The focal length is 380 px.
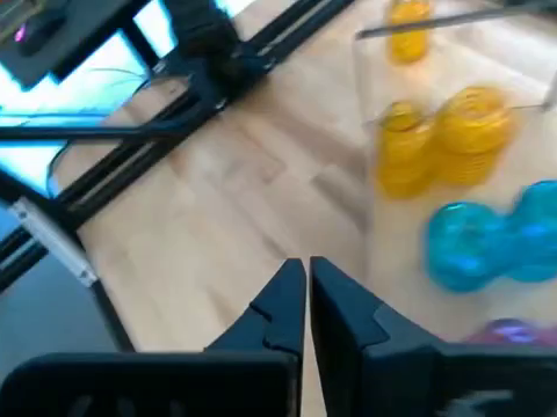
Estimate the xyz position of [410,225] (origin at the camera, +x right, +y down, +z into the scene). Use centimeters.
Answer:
(14.3, 1.8, 41.2)

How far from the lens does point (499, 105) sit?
0.339 meters

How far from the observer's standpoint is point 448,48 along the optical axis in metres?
0.565

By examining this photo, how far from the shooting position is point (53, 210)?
0.568 m

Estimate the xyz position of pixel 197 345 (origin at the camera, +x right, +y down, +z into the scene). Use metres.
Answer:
(-0.100, 0.170, 0.461)

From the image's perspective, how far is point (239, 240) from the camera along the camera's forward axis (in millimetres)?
514

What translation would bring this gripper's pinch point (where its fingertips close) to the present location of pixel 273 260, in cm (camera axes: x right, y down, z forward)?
(-1.5, 4.8, 37.8)

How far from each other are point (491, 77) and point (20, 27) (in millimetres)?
928

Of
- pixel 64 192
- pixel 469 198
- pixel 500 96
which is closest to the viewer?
pixel 500 96

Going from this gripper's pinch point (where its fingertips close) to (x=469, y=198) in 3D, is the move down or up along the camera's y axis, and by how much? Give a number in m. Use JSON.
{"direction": "up", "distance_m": 0.029}

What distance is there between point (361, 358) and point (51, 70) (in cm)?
91.7

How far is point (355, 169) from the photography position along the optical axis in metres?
0.515

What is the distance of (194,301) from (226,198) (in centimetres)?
15.4

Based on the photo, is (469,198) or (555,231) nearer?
(555,231)

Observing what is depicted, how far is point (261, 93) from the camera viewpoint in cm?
63.3

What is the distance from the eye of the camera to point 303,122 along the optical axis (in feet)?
1.894

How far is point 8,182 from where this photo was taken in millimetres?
495

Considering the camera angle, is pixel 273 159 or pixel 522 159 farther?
pixel 273 159

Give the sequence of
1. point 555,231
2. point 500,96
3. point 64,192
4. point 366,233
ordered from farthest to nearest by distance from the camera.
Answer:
point 64,192 > point 366,233 > point 500,96 > point 555,231

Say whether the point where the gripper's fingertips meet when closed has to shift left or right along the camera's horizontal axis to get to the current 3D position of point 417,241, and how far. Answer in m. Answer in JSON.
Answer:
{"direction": "right", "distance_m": 0.138}

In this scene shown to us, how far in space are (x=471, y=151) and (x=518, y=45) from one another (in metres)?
0.298

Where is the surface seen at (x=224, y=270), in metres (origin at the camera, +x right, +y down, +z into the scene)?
(-0.072, 0.082, 0.500)

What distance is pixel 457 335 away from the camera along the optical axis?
1.158 ft

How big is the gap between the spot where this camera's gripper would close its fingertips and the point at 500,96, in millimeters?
326

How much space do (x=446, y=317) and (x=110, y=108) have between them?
2.276 feet
